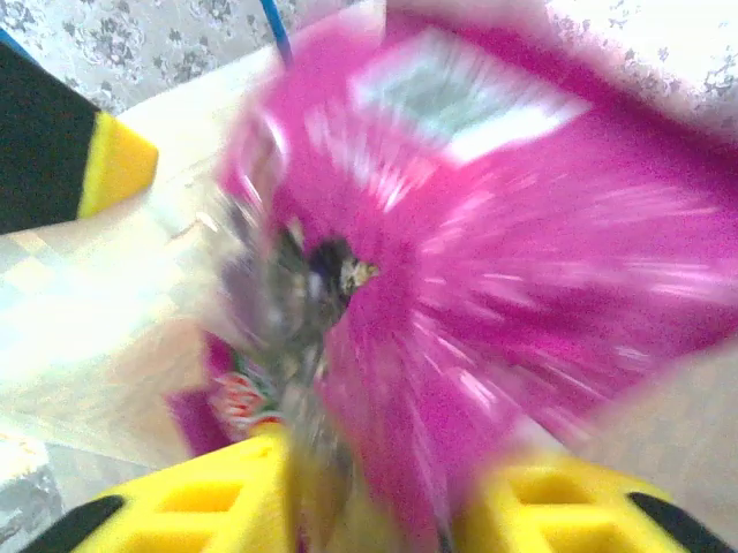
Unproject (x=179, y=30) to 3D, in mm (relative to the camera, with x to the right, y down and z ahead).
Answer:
(-205, -264, 477)

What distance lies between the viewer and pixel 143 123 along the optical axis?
17.0 cm

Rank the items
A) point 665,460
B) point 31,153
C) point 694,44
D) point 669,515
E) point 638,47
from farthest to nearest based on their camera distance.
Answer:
1. point 638,47
2. point 694,44
3. point 665,460
4. point 31,153
5. point 669,515

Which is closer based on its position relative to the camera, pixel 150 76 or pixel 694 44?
pixel 694 44

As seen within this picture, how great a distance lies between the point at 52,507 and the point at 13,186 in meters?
0.348

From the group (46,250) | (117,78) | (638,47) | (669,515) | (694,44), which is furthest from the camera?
(117,78)

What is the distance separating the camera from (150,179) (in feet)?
0.541

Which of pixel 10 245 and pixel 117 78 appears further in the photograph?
pixel 117 78

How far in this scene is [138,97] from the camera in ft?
1.657

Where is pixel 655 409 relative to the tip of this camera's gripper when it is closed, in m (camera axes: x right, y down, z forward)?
(0.233, 0.074, 0.273)

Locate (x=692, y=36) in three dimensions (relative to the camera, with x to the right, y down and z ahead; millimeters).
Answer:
(289, -217, 401)

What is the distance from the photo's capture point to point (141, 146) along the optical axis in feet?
0.502

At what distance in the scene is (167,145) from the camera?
172 mm

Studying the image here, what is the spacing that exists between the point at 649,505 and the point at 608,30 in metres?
0.538

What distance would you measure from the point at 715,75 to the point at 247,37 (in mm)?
485

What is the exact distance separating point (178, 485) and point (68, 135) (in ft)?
0.362

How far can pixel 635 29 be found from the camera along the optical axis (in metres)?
0.440

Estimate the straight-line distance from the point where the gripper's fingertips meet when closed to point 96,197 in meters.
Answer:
0.117

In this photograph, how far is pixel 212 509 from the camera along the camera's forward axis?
0.073 m

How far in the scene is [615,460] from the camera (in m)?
0.352

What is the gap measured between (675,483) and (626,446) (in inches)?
1.59

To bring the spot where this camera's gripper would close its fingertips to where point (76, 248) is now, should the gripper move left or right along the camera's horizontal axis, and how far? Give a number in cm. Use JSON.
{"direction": "left", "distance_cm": 10.3}

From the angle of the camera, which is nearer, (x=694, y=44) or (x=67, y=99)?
(x=67, y=99)

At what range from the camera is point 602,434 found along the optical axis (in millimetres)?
360

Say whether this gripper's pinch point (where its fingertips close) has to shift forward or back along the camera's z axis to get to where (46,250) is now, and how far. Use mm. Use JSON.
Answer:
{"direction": "forward", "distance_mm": 55}

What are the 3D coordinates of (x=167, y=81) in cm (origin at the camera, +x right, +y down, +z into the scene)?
(-23.1, -22.4, 51.0)
